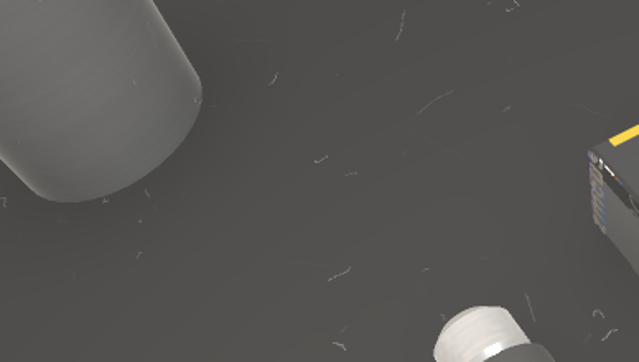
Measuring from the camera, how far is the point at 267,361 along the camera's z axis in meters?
0.176

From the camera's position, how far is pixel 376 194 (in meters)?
0.199

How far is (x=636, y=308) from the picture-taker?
0.505 ft

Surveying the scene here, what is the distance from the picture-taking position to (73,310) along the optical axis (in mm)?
208

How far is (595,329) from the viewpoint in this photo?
154 mm
